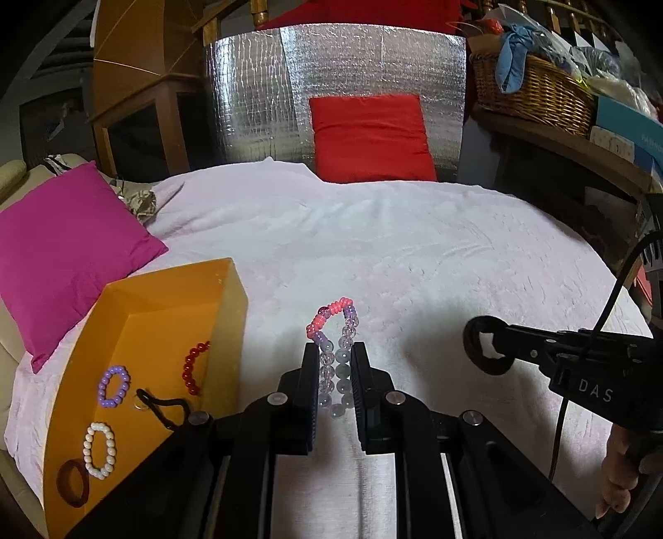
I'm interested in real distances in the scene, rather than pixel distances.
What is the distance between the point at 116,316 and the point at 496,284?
1.674 feet

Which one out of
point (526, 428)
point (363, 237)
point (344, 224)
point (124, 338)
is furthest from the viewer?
point (344, 224)

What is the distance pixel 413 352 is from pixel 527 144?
3.503ft

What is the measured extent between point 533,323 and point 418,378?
0.558 ft

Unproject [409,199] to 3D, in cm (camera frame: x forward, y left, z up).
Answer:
(52.1, -17.1, 18.9)

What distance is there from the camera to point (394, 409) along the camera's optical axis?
0.07 meters

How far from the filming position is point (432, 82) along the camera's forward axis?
2.243 ft

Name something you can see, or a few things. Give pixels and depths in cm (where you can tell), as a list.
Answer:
- open orange box (166, 299): 27.0 cm
- red cushion (371, 137): 72.3 cm
- magenta pillow (66, 245)
- purple bead bracelet (113, 387)
- silver foil panel (257, 95): 74.0 cm
- wicker basket (535, 95)

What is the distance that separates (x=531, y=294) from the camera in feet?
0.89

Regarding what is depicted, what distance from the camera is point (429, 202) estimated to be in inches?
19.92

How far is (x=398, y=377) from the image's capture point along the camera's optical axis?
0.21 m

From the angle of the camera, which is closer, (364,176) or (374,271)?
(374,271)

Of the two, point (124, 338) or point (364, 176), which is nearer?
point (124, 338)

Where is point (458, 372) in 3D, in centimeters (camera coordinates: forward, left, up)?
(20.3, -11.6, -8.0)

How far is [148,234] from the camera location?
429 mm

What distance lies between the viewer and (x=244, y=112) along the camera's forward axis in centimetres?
78.3

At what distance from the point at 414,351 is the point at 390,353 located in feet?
0.08

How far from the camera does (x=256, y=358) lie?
0.23 meters
